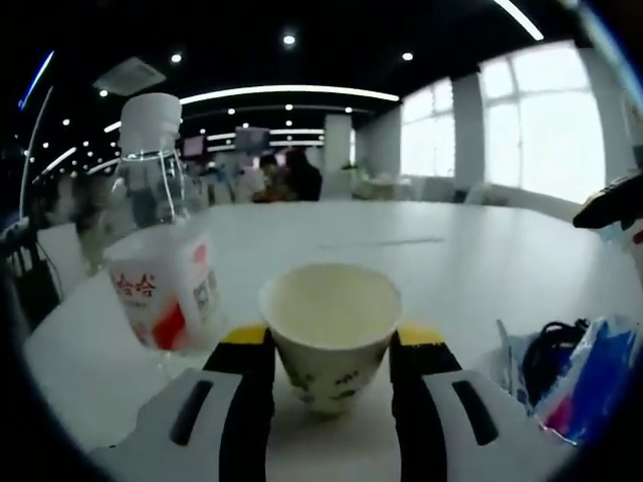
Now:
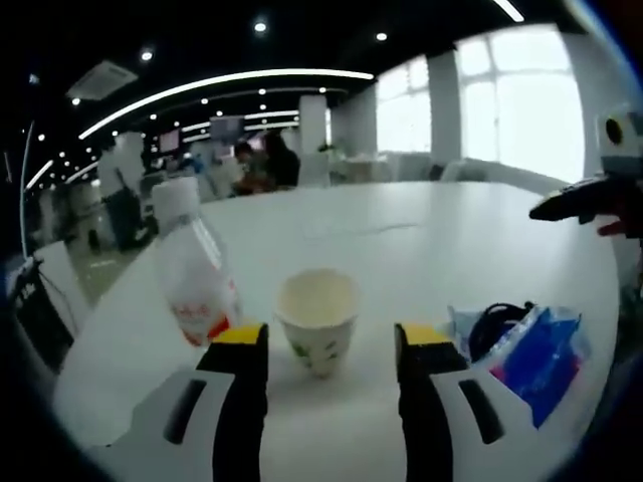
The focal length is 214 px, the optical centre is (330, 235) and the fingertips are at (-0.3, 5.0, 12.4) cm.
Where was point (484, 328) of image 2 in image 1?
[537, 352]
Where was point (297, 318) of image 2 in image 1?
[295, 329]
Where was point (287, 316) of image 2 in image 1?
[279, 324]
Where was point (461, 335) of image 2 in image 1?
[517, 361]
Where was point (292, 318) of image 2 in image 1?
[287, 328]
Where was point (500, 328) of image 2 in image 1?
[555, 351]
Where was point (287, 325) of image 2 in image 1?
[279, 338]
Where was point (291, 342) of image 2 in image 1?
[284, 363]
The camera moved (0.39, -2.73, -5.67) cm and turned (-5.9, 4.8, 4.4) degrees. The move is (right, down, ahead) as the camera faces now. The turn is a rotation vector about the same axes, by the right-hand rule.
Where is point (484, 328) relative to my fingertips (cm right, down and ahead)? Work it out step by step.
In image 1: (537, 352)
Lens distortion: too large to triangulate
Depth by eye: about 16.8 cm
Right of the camera: about 16.6 cm
Down from the camera: about 10.0 cm
From the fingertips = (right, down, depth) - fingertips = (16.6, 10.0, 16.8) - (-0.3, 5.0, 12.4) = (16.9, 5.0, 4.4) cm
Between the fingers? no
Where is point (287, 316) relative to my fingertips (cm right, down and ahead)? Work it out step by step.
In image 1: (279, 324)
Lens distortion: small
With the camera's turn undone = (279, 324) rotated by (5.9, -4.8, -4.4) degrees = (268, 305)
Parallax in x = 268 - 287 = -19 px
Pixels from centre = 268 - 330 = -62 px
Depth = (focal length * move right - pixels from centre * move ahead) / parallax = (214 * 0.39 - (-62) * (-5.67)) / (-19) = (83.46 - 351.54) / (-19) = -268.08 / (-19) = 14.1 cm
Right of the camera: about -3.0 cm
Down from the camera: about 5.7 cm
From the fingertips = (right, down, depth) - fingertips = (-3.0, 5.7, 14.1) - (-0.3, 5.0, 12.4) = (-2.7, 0.7, 1.7) cm
Between the fingers? no
